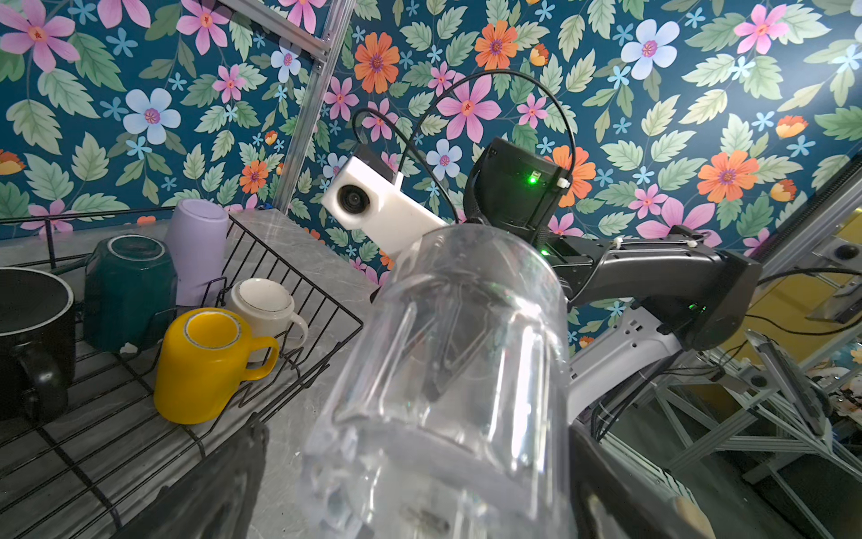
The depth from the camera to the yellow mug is 29.3 centimeters.
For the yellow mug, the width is 8.8 centimeters.
